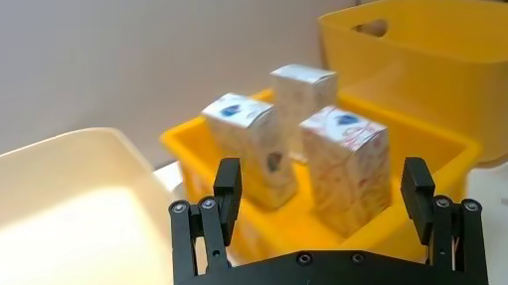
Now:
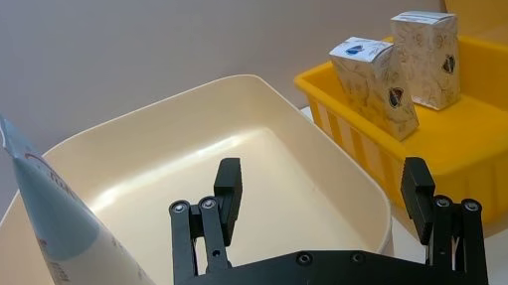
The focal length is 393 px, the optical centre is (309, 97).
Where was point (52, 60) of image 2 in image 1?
out of view
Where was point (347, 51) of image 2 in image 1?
[222, 110]
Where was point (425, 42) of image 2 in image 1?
[306, 100]
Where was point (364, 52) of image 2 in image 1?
[241, 114]
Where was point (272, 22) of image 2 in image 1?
[138, 66]
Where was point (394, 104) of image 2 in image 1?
[272, 169]
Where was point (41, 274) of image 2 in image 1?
out of view
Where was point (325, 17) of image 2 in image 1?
[200, 62]
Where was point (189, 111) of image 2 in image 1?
[20, 174]
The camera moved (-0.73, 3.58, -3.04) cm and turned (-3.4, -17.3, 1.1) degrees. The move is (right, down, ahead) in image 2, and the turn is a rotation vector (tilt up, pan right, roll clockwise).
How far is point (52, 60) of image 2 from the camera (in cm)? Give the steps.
Match in image 1: out of view, so can't triangulate
Depth by eye ≈ 40.4 cm
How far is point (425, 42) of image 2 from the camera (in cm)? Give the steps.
Match in image 1: (306, 100)
Lens distortion: small
Without the rotation = (306, 100) rotated by (3.4, 17.3, -1.1) degrees = (428, 75)
Shift in y = 75 - 42 = 33 px
Pixels from centre = 75 - 97 = -22 px
Depth = (focal length × move down - pixels from centre × move ahead) / shift = (393 × 3.58 - (-22) × (-3.04)) / 33 = (1406.94 - 66.88) / 33 = 1340.06 / 33 = 40.6 cm
